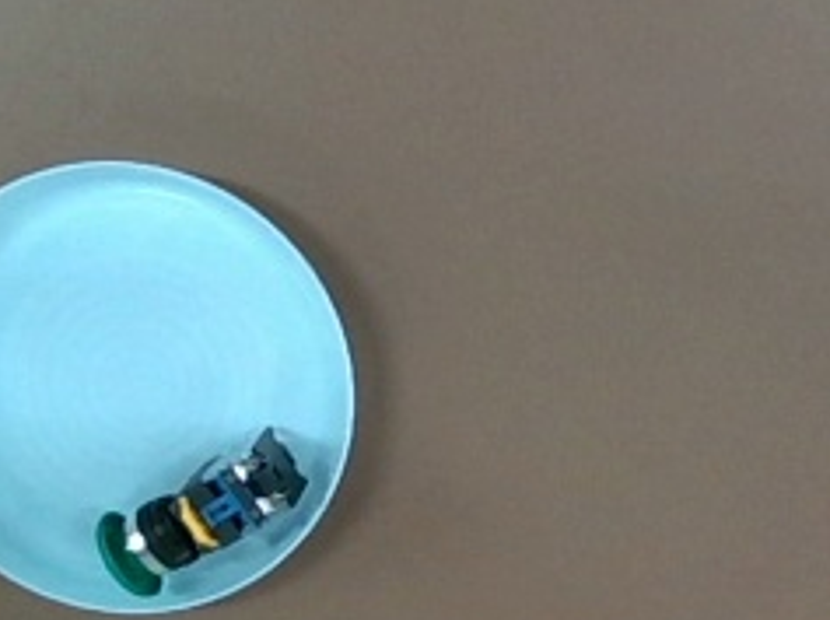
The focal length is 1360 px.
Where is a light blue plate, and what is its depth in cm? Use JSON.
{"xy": [106, 327], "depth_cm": 55.2}
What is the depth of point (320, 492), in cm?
54.9
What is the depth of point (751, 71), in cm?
54.1
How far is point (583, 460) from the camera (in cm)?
56.7
